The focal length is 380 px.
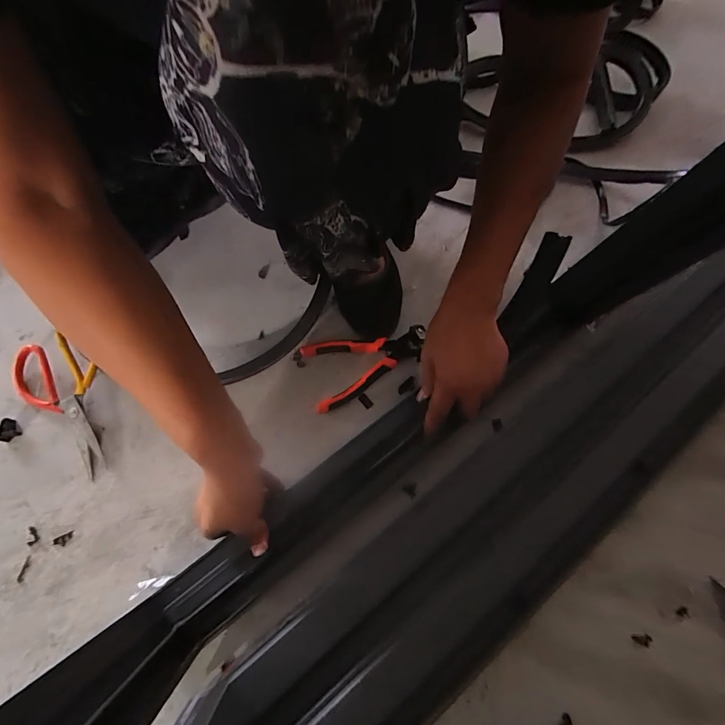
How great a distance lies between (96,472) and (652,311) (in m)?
0.71

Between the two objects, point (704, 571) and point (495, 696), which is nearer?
point (495, 696)

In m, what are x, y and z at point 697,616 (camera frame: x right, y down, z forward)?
(0.359, 0.272, 0.406)

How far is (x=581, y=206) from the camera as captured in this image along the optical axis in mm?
637

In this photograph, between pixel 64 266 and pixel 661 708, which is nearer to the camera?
pixel 64 266

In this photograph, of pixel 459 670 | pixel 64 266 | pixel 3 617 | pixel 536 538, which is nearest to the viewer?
pixel 64 266

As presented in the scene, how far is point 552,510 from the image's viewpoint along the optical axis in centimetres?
37.5

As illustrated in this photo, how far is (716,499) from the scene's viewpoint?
47.1 cm

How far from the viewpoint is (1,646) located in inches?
15.60

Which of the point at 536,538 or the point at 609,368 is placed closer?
the point at 536,538

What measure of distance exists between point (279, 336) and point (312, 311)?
0.217 ft

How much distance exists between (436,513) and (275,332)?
1.026 feet

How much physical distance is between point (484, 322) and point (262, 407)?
28.5cm

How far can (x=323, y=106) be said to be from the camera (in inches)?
5.20

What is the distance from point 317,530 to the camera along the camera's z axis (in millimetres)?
388

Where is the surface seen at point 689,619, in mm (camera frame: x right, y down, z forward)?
(349, 275, 404)

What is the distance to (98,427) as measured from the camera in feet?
1.55

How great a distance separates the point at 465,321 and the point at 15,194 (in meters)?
0.35

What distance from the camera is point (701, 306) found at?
490 mm

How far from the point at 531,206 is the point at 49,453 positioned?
23.90 inches

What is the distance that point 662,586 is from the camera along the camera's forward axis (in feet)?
1.37

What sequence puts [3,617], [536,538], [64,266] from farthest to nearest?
1. [3,617]
2. [536,538]
3. [64,266]

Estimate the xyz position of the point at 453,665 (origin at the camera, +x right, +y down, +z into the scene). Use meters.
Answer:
(0.080, 0.265, 0.331)
